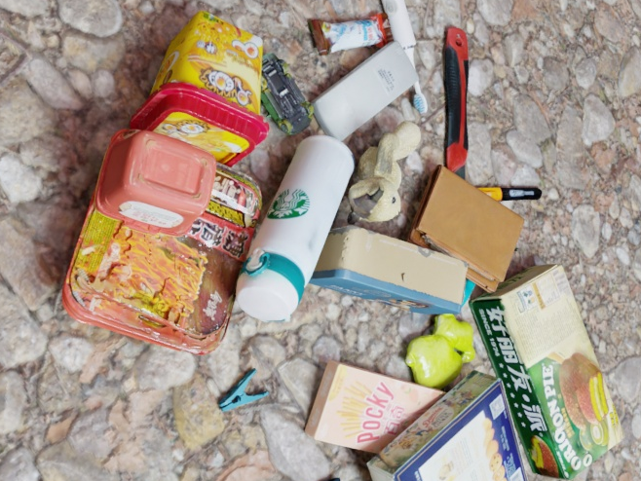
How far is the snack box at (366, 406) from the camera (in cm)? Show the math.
Edge pixels: (325, 366), (439, 397)
True span ≈ 13.0 cm
Apparent span = √((439 − 325)² + (397 − 366)²) = 118 px
Focal length ≈ 890 px
Distance = focal length × true span ÷ apparent span = 890 × 13.0 ÷ 118 = 98.1 cm
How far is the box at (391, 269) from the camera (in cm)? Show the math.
Edge pixels: (321, 251), (469, 295)
True span ≈ 16.8 cm
Apparent span = √((469 − 321)² + (295 − 251)²) = 154 px
Distance = focal length × true span ÷ apparent span = 890 × 16.8 ÷ 154 = 97.1 cm
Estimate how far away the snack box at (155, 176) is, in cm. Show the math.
Edge pixels: (101, 168), (209, 200)
True span ≈ 9.8 cm
Apparent span = √((209 − 101)² + (200 − 168)²) = 113 px
Distance = focal length × true span ÷ apparent span = 890 × 9.8 ÷ 113 = 77.2 cm
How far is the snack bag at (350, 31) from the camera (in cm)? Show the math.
Edge pixels: (311, 38), (390, 30)
True span ≈ 9.1 cm
Apparent span = √((390 − 311)² + (38 − 30)²) = 79 px
Distance = focal length × true span ÷ apparent span = 890 × 9.1 ÷ 79 = 102.5 cm
